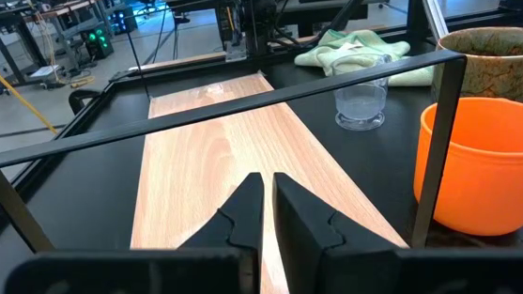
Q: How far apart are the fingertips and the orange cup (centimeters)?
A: Estimated at 19.9 cm.
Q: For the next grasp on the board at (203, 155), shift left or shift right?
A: Left for the board.
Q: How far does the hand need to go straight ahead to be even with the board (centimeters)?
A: About 22.0 cm along the axis.
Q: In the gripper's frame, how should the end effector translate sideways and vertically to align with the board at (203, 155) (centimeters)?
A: Move the gripper 5.3 cm left and 8.4 cm down.
